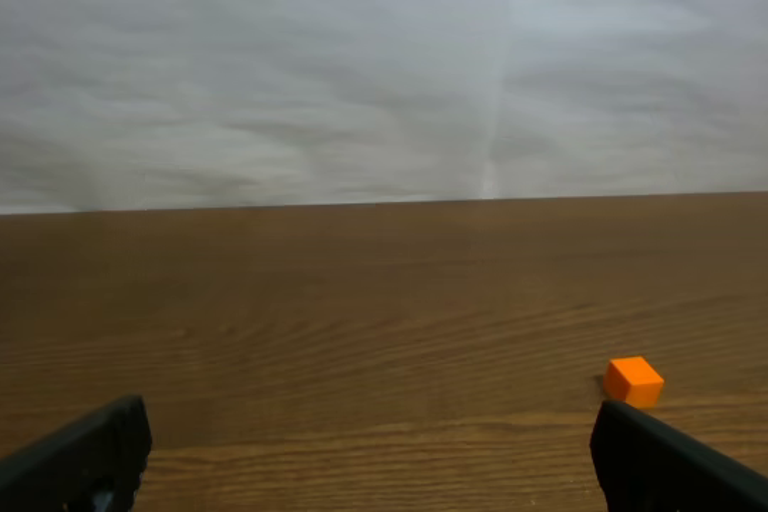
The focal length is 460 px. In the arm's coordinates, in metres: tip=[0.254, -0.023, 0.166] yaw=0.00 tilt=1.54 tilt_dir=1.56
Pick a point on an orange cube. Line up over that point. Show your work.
Orange cube: pixel (632, 380)
Going straight down, the gripper lands: below the image
Error right in the image ≈ 0.179 m
Error up in the image ≈ 0.183 m
Image right, in the arm's axes = (cos(yaw), sin(yaw)) = (cos(0.00), sin(0.00)) = (1.000, 0.000)
Image up, in the arm's axes = (-sin(yaw), cos(yaw)) = (0.000, 1.000)
Move = error right * image right + error up * image up = 0.179 * (1.000, 0.000) + 0.183 * (0.000, 1.000) = (0.179, 0.183) m
Target = tip + move = (0.254, -0.023) + (0.179, 0.183) = (0.433, 0.160) m
Distance to move = sqrt(0.179^2 + 0.183^2) = 0.256 m
Already lined up (within 0.02 m)? 0.256 >= 0.02, so no
